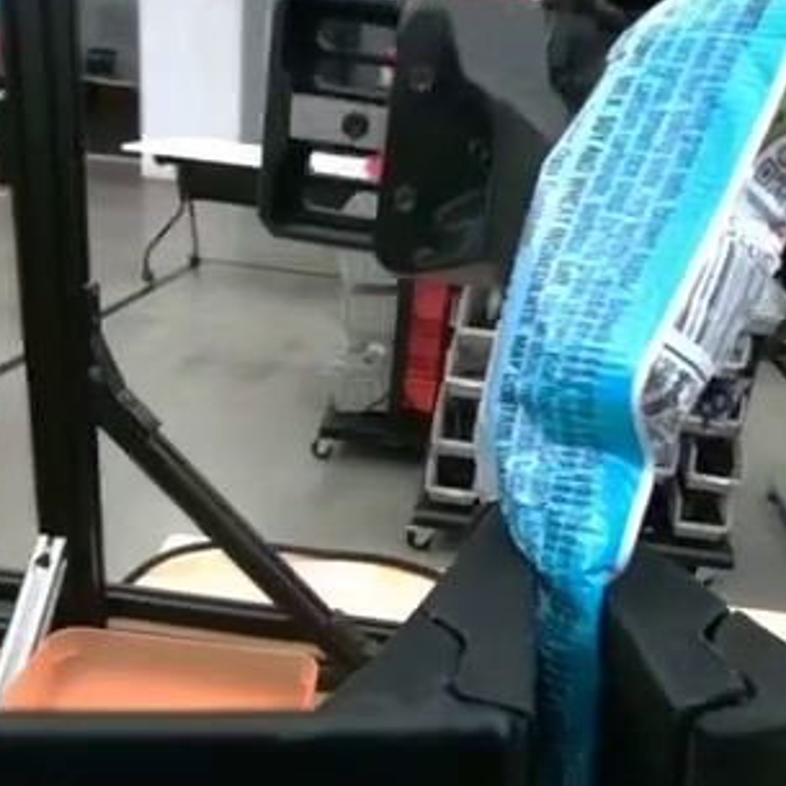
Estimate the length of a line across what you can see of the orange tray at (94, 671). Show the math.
Physical span ≈ 18.8 cm
Opposite edges: (21, 670), (318, 670)
Span in pixels = 318 - 21 = 297 px
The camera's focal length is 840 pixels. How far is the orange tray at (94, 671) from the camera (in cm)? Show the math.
Distance = focal length × physical span / span in pixels = 840 × 18.8 / 297 = 53.2 cm
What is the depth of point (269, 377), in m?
3.518
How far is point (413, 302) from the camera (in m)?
2.663
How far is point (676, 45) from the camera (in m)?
0.087
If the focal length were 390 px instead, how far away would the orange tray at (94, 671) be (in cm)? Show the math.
Distance = focal length × physical span / span in pixels = 390 × 18.8 / 297 = 24.7 cm
